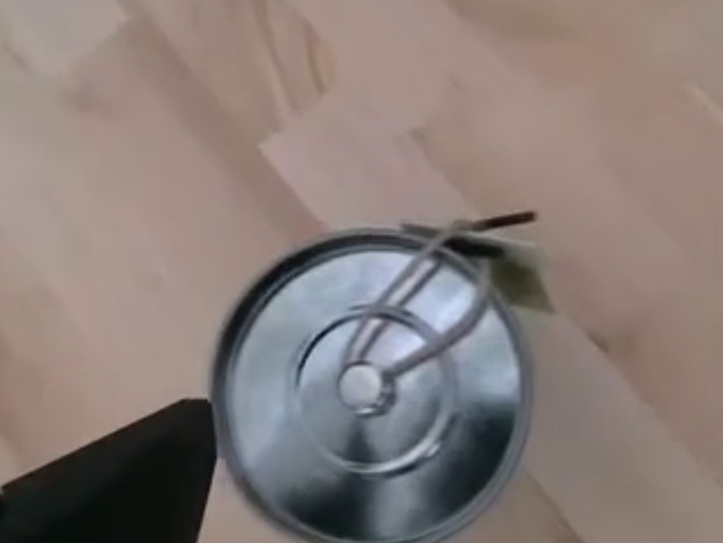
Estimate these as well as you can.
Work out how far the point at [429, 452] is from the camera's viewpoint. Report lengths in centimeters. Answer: 16.3 cm.
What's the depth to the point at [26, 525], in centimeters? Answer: 7.0 cm.
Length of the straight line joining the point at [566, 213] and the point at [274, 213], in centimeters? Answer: 10.8 cm.
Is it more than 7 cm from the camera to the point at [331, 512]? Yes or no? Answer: Yes.
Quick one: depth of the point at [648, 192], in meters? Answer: 0.263 m.
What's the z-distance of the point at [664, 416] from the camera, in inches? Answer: 9.6 in.
